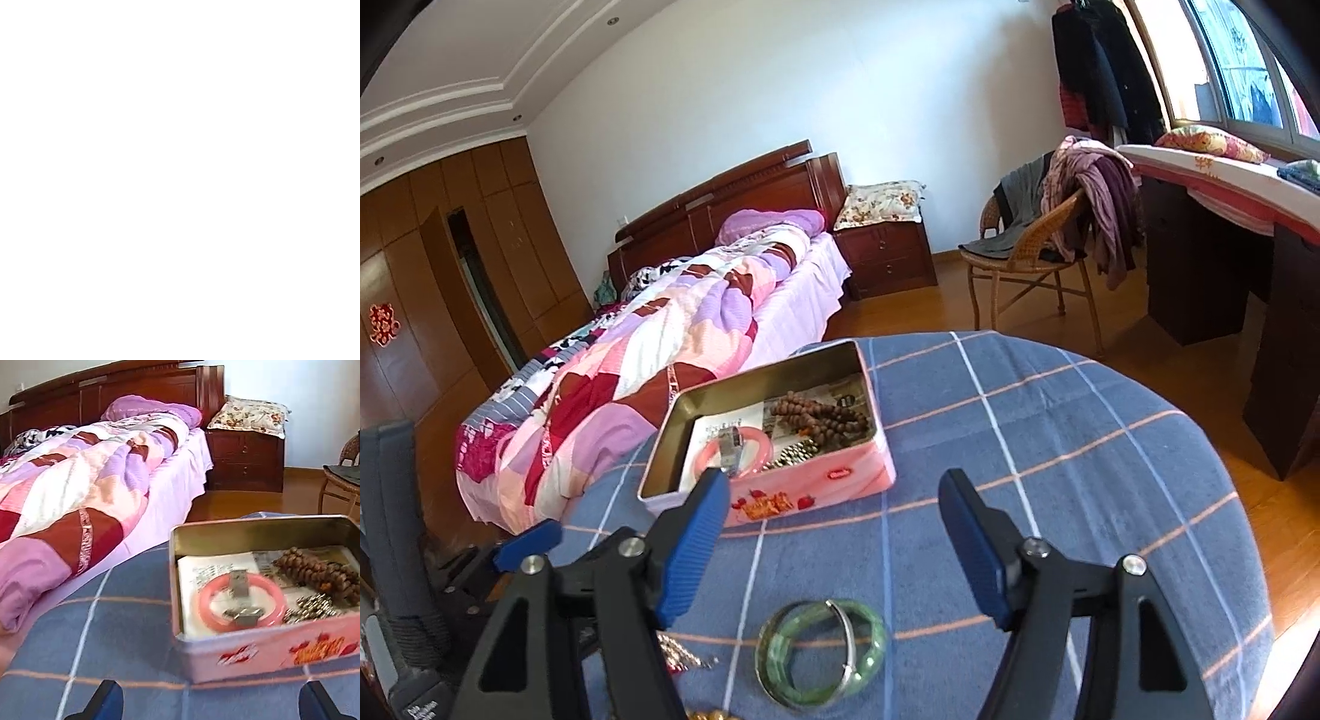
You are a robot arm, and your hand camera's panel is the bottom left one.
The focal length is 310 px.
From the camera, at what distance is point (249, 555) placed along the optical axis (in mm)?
330

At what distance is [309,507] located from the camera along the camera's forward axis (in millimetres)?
1903

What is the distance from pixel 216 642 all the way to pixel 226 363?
2.422 metres

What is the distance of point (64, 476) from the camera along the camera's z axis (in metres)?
0.843

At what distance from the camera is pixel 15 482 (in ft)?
2.889

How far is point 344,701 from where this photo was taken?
0.172m

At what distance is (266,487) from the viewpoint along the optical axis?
84.13 inches

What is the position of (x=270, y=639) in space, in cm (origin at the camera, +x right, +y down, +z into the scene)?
(5.9, 6.4, 18.9)

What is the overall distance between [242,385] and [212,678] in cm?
240.1

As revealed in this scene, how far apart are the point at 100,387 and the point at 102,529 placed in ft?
6.669

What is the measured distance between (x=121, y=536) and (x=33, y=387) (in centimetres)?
251.2

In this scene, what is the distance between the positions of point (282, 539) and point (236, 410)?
1946 mm

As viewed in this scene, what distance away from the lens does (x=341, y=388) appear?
1.980 metres

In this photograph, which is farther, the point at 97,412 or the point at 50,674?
the point at 97,412

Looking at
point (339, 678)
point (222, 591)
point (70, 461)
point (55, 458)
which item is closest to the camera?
point (339, 678)

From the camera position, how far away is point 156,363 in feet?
6.881

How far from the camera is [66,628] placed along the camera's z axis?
0.260 m

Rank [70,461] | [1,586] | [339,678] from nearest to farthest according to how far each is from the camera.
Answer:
[339,678] < [1,586] < [70,461]

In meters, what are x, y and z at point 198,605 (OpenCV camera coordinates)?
(0.016, 0.057, 0.269)

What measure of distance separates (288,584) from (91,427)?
1.829m

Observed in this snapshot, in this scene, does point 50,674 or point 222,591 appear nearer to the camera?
point 50,674

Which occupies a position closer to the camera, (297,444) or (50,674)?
(50,674)

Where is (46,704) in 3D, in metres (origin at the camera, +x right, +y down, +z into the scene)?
(-0.103, 0.116, 0.192)
